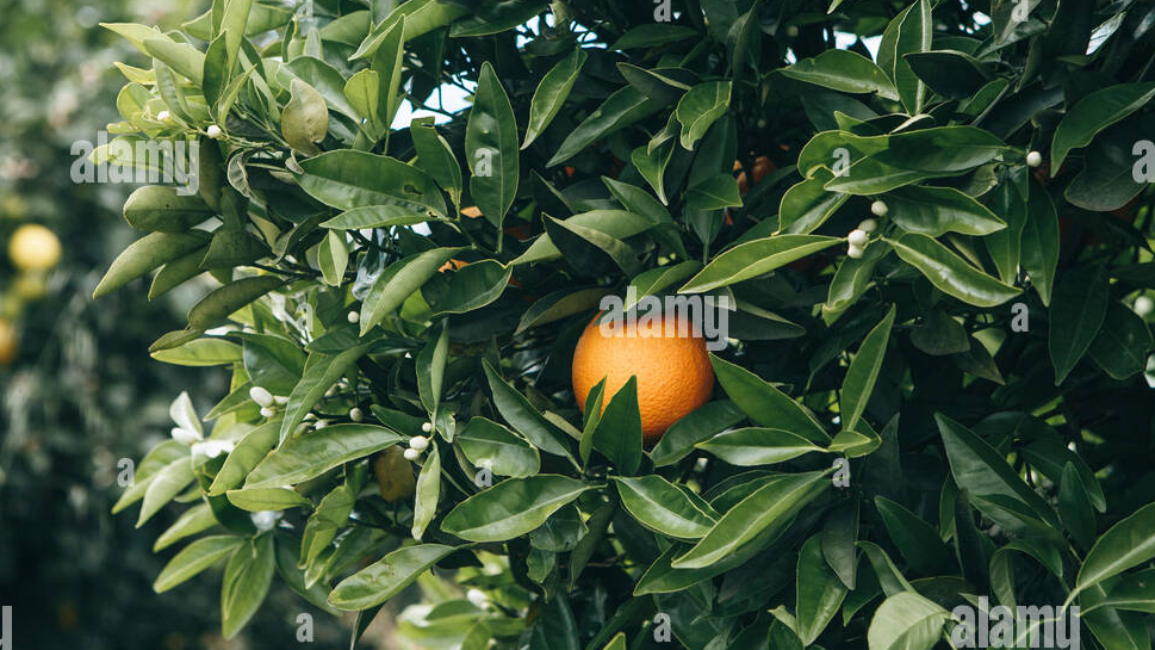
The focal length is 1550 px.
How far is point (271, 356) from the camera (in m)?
0.87
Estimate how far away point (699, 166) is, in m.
0.82
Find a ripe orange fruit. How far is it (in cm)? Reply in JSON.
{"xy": [650, 365], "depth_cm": 81.8}
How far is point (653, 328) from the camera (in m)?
0.83
